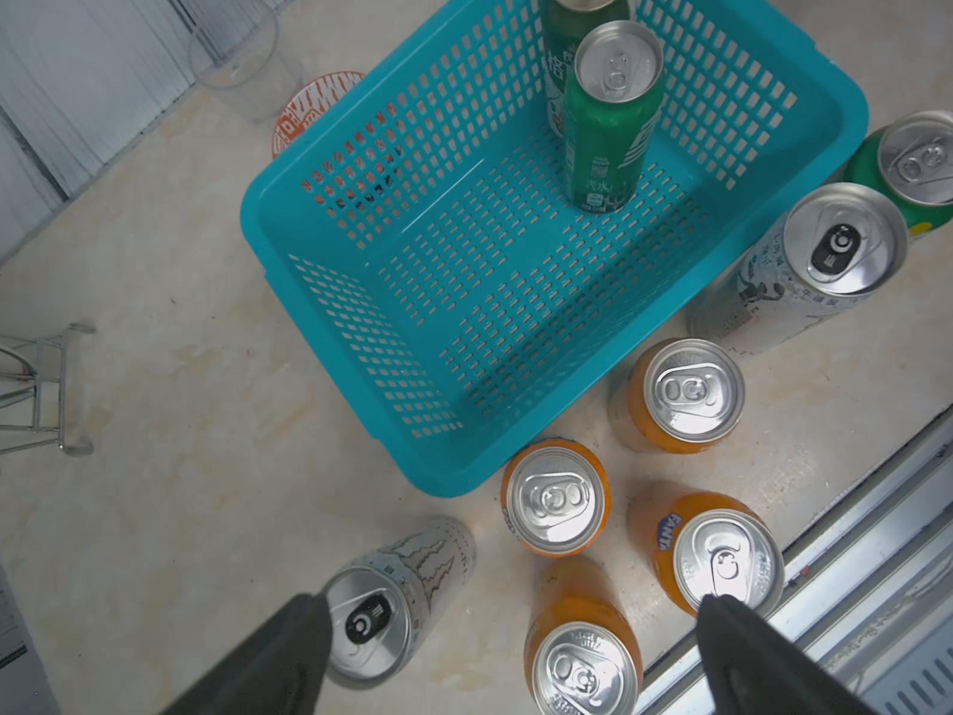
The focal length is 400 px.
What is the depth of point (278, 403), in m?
0.37
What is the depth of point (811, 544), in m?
0.30
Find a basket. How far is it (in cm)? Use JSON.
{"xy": [342, 317], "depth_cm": 29.5}
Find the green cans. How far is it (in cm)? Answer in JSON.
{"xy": [607, 123], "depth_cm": 25.2}
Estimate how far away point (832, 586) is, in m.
0.29
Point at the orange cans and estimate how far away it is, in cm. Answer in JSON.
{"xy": [557, 499], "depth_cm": 21.9}
